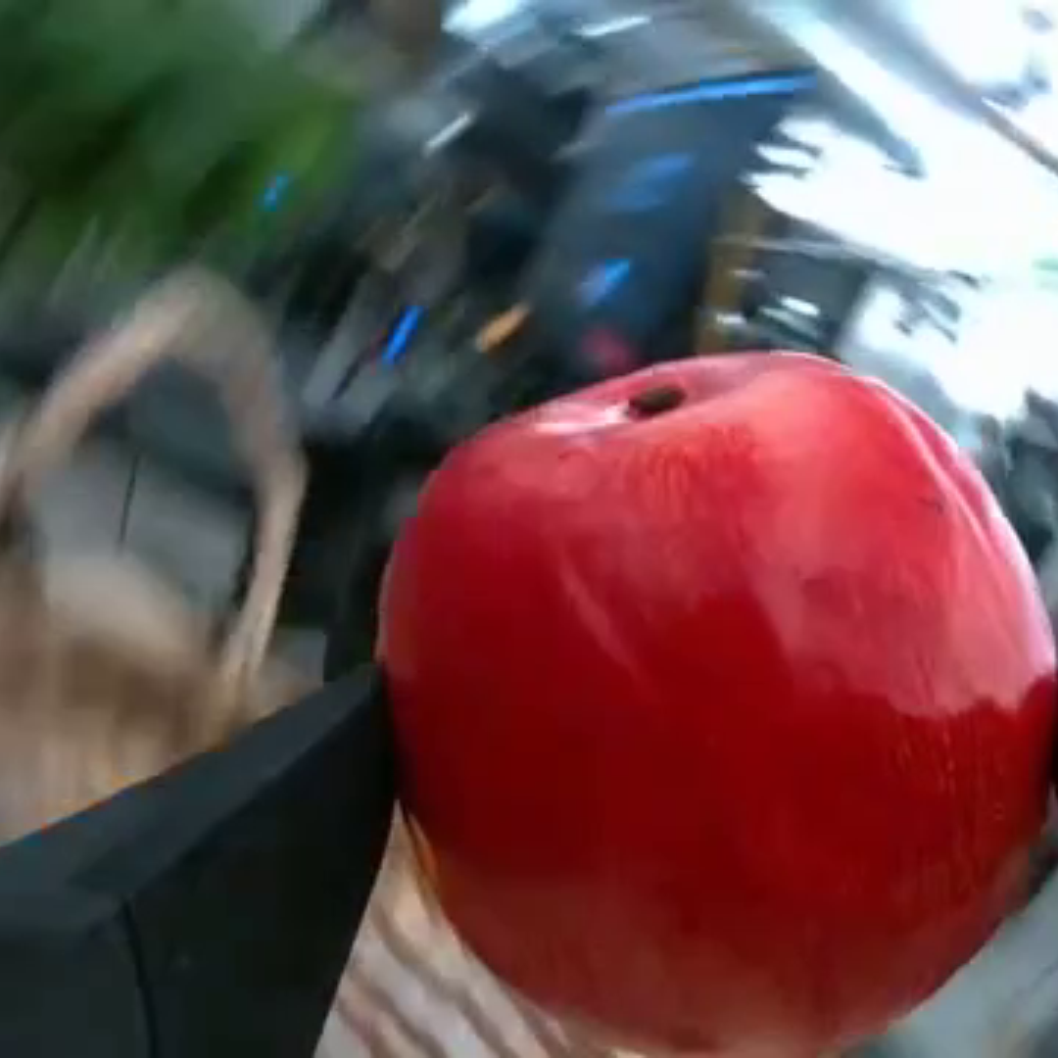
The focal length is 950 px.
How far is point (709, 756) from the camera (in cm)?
8.3
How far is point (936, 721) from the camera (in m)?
0.086
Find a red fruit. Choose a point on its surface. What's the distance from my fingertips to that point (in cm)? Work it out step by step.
Where the fingertips would meet: pixel (739, 695), depth ≈ 10.9 cm
Red fruit: pixel (721, 662), depth ≈ 8.3 cm
Forward = object depth - fingertip depth = 8.3 - 10.9 = -2.6 cm
Right of the fingertips ≈ -0.4 cm
Down from the fingertips ≈ -0.7 cm
Straight-line distance = √(forward² + right² + down²) = √((-2.6)² + (-0.4)² + (-0.7)²) = 2.7 cm
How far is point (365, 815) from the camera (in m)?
0.093
